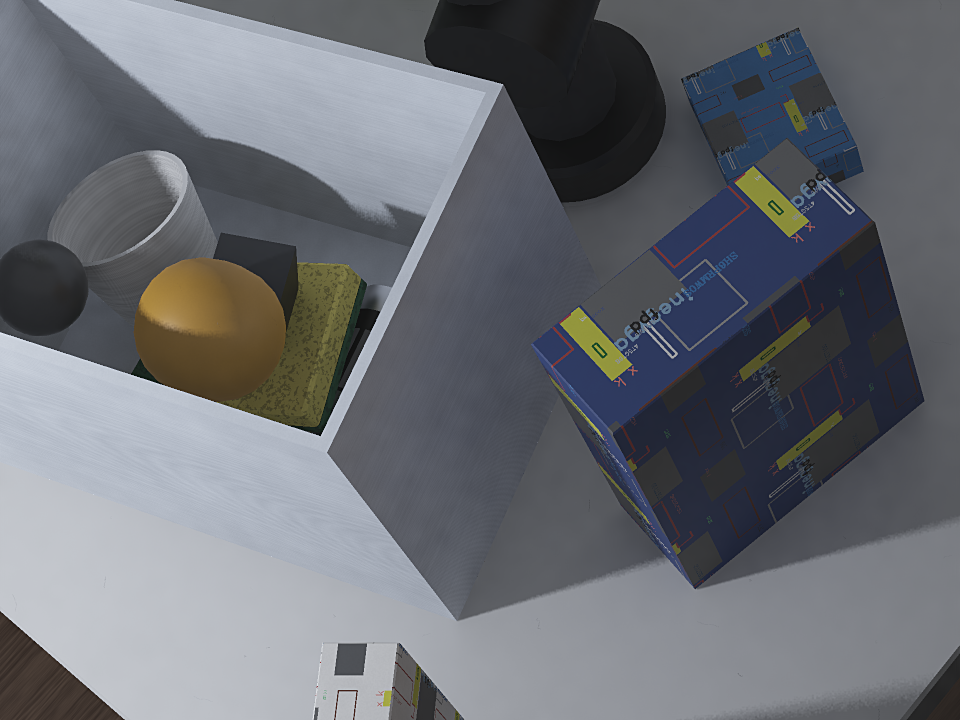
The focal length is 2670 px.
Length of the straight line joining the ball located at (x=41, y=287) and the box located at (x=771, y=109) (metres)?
~0.40 metres

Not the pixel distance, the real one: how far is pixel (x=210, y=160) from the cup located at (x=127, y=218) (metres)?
I'd say 0.06 metres.

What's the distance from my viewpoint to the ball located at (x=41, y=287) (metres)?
Estimated at 1.37 metres.

